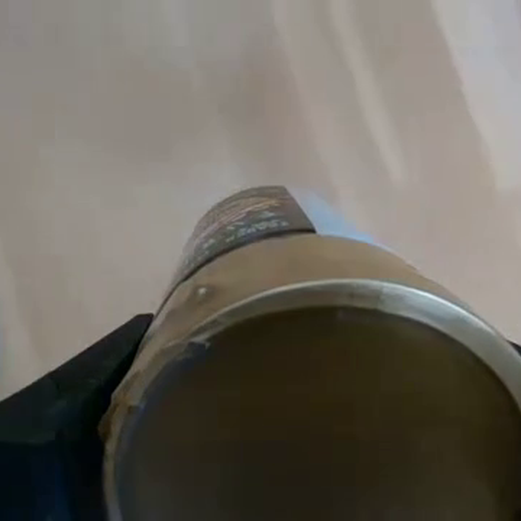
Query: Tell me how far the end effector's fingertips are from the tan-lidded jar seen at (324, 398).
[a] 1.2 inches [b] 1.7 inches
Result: [b]
